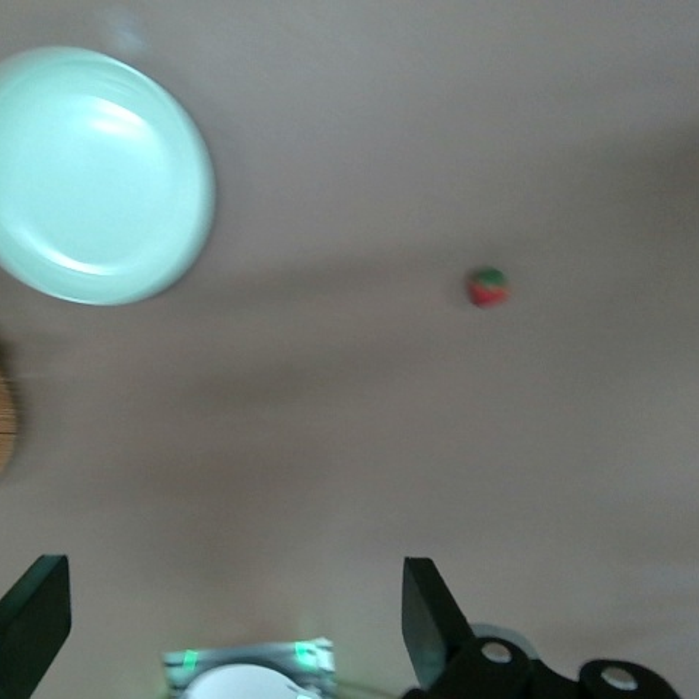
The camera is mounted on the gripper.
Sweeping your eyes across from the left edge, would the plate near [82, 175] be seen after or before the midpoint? Before.
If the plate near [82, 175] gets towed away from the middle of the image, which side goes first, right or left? Left.
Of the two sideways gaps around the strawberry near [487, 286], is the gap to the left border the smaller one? No.
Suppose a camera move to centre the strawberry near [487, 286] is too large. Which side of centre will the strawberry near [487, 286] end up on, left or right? Left.
